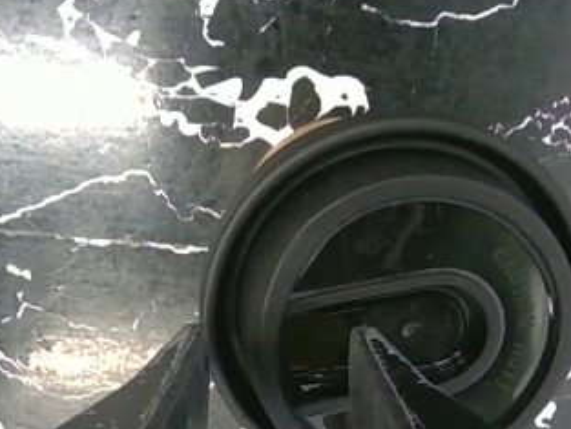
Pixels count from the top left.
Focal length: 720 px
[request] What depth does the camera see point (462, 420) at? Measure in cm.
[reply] Approximately 9.1 cm
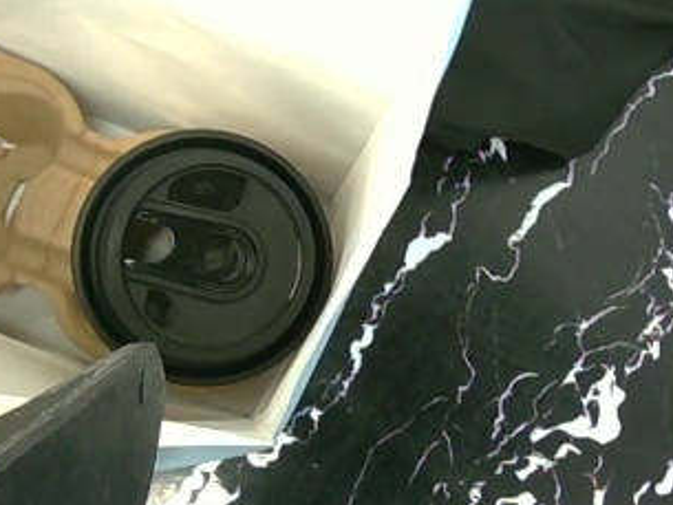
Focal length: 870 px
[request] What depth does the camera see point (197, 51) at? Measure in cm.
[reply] Approximately 31.1 cm
